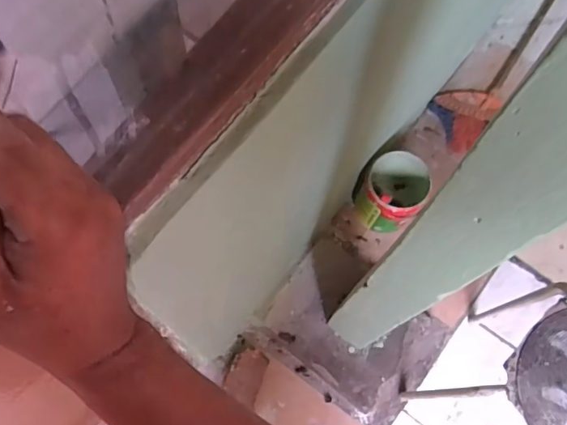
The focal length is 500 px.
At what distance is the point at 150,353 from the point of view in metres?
0.25

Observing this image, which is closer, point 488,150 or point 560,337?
point 488,150

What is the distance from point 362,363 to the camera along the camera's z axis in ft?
3.99

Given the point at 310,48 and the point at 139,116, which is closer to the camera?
the point at 139,116

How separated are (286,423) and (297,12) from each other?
3.280 ft

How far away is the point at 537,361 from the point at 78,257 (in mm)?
818

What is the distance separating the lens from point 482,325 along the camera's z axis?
4.329ft

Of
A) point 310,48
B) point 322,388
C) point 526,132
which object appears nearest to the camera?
point 526,132

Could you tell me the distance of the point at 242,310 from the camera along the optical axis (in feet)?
4.03

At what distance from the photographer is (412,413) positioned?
1226mm

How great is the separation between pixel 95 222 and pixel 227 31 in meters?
0.31

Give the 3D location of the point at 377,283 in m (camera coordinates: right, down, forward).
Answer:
(0.149, 0.117, 0.795)

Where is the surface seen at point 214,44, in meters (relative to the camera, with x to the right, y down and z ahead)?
(-0.062, -0.143, 0.468)

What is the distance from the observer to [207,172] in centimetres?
46.1

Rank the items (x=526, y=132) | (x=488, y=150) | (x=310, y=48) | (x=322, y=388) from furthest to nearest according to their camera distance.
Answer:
(x=322, y=388), (x=310, y=48), (x=488, y=150), (x=526, y=132)

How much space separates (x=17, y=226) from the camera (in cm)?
19.7

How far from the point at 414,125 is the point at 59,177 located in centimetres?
148.4

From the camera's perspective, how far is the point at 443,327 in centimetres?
130.3

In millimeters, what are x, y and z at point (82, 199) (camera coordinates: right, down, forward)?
(-86, -4, 214)

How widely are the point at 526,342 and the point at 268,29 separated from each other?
2.222ft

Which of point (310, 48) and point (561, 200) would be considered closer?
point (561, 200)

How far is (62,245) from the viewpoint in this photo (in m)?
0.20

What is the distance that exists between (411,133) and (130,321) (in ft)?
4.74
